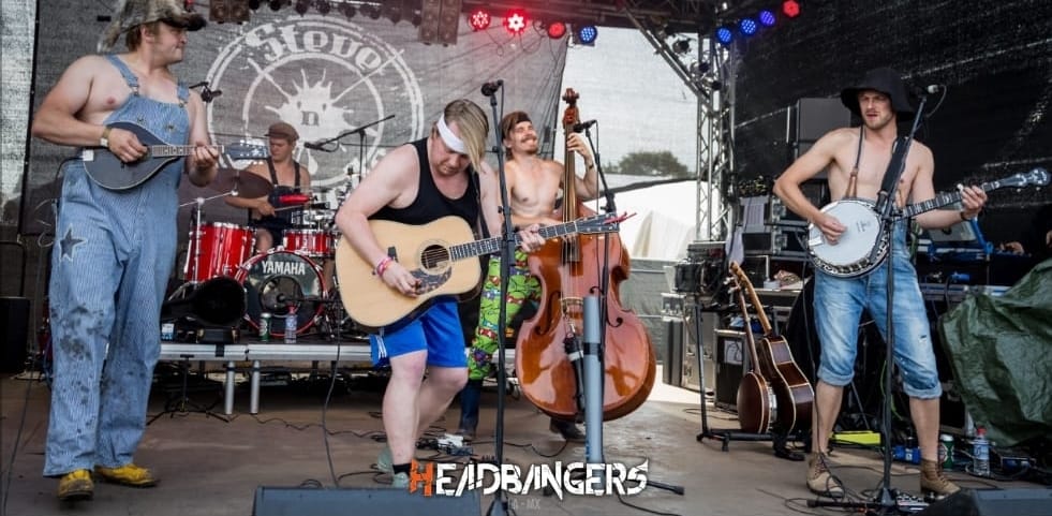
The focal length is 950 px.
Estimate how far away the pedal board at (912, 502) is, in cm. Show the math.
Edges: (895, 496), (928, 505)
Real span ≈ 15.5 cm
Span in the image = √((928 - 895)² + (505 - 496)²) = 34 px
Distance from the camera = focal length · real span / span in the image = 950 · 15.5 / 34 = 433.1 cm
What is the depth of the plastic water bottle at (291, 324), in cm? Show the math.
Edges: (293, 305), (290, 343)
Real span ≈ 31.3 cm
Span in the image = √((293 - 290)² + (343 - 305)²) = 38 px
Distance from the camera = focal length · real span / span in the image = 950 · 31.3 / 38 = 782.5 cm
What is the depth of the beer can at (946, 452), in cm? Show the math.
Edges: (947, 433), (946, 468)
Real span ≈ 20.8 cm
Span in the image = √((947 - 946)² + (468 - 433)²) = 35 px
Distance from the camera = focal length · real span / span in the image = 950 · 20.8 / 35 = 564.6 cm
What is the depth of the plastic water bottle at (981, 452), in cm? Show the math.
Edges: (980, 427), (981, 475)
Real span ≈ 28.6 cm
Span in the image = √((981 - 980)² + (475 - 427)²) = 48 px
Distance from the camera = focal length · real span / span in the image = 950 · 28.6 / 48 = 566.0 cm
